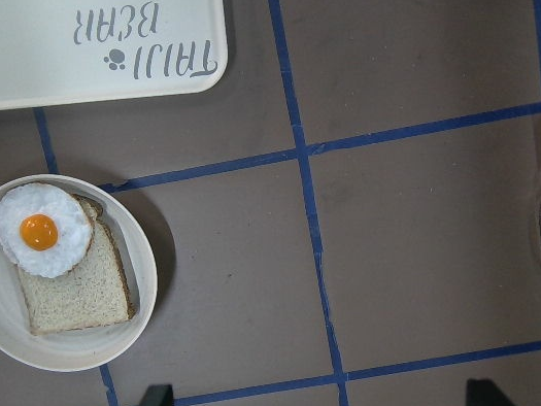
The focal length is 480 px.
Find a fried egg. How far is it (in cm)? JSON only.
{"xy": [42, 224], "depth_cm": 45.3}
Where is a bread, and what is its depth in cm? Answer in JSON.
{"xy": [88, 297], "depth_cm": 47.8}
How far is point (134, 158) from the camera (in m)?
0.47
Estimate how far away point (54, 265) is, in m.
0.46
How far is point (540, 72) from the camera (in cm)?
44.4
